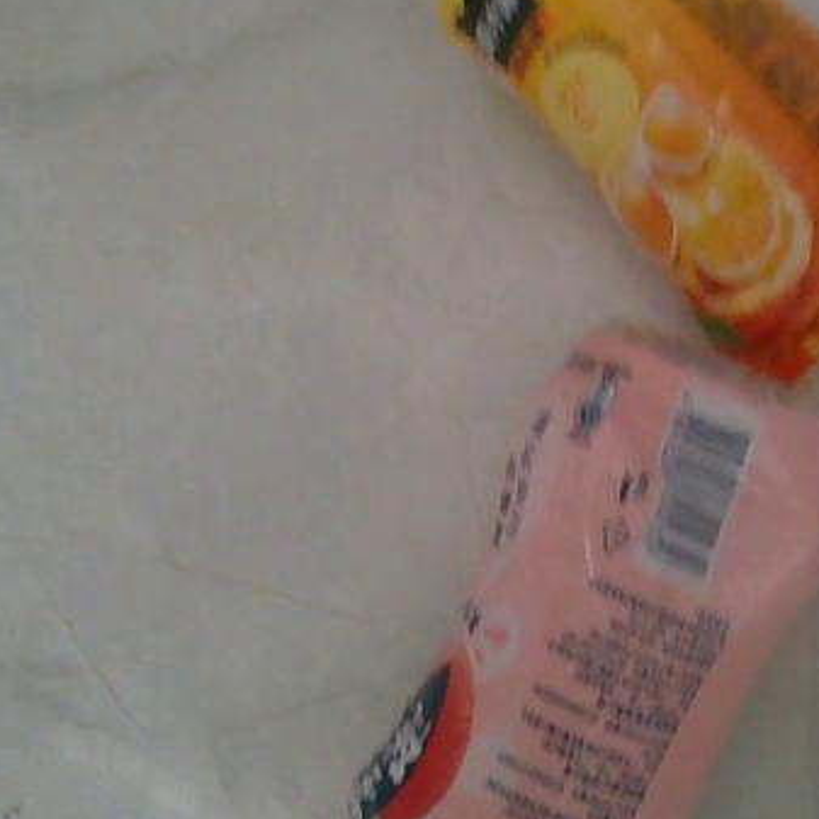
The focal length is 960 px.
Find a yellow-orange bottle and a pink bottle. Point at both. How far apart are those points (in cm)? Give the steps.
Yellow-orange bottle: at (723, 110), depth ~ 18.9 cm
Pink bottle: at (628, 669), depth ~ 18.0 cm
Gap in the image plane ~ 11.0 cm
Depth gap = 18.9 - 18.0 = 0.9 cm
Distance = sqrt(gap in the image plane**2 + depth gap**2) = sqrt(11.0**2 + 0.9**2) = 11.0 cm
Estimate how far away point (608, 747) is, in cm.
18.0
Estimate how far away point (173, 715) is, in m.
0.270
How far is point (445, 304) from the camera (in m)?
0.262
